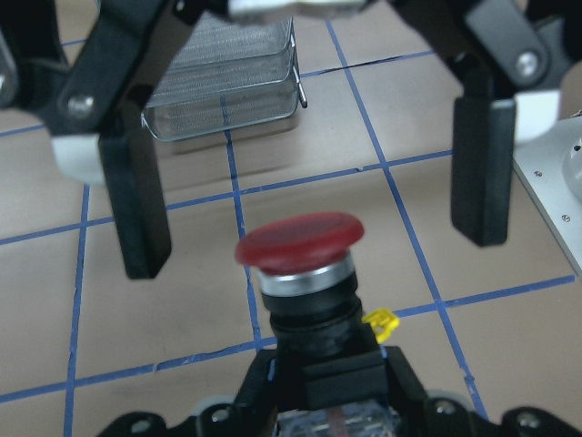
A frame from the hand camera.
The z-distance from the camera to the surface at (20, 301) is 23 inches.
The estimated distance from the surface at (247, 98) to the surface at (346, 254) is 26 inches.
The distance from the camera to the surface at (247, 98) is 29 inches.
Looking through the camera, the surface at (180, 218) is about 25 inches away.
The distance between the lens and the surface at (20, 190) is 27 inches.
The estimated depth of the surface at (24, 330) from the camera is 22 inches.
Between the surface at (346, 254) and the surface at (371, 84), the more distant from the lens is the surface at (371, 84).
